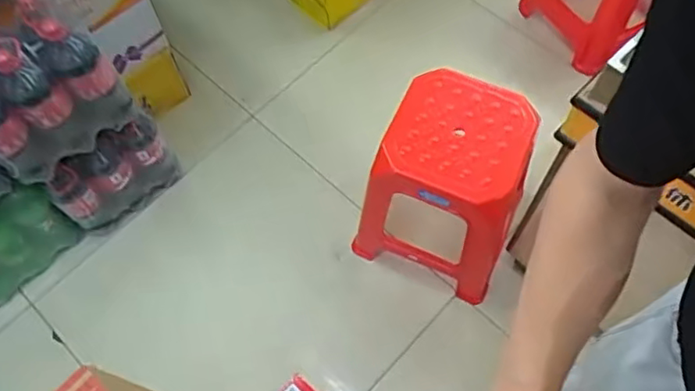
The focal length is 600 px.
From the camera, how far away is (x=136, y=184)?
1565 mm

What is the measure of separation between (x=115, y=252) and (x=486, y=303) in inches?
38.69

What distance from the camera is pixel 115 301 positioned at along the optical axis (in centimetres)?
161.4

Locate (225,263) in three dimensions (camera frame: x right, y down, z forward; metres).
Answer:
(-0.352, 0.195, 1.730)

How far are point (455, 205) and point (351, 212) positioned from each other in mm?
575

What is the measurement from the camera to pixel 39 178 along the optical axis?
124.2cm

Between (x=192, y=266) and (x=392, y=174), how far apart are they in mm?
778

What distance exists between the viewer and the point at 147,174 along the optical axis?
1.569 m

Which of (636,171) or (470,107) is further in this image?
(470,107)

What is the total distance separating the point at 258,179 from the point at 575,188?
1256 millimetres

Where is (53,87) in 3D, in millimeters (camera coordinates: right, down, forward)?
(-544, -199, 1112)

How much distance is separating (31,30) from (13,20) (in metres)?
0.032

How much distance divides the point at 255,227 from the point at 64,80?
71.7 centimetres

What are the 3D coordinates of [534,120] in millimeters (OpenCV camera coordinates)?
(392, -156, 1259)

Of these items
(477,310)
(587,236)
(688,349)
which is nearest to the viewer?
(587,236)

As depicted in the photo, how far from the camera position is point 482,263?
1.420 metres

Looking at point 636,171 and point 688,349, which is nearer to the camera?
point 636,171

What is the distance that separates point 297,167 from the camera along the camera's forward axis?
5.420 ft

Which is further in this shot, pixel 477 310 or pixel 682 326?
pixel 477 310

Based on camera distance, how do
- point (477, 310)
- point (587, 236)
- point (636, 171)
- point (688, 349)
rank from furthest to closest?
1. point (477, 310)
2. point (688, 349)
3. point (587, 236)
4. point (636, 171)

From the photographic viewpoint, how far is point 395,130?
122.3cm

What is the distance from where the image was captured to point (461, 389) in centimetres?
155.9

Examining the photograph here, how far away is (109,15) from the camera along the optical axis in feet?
4.643
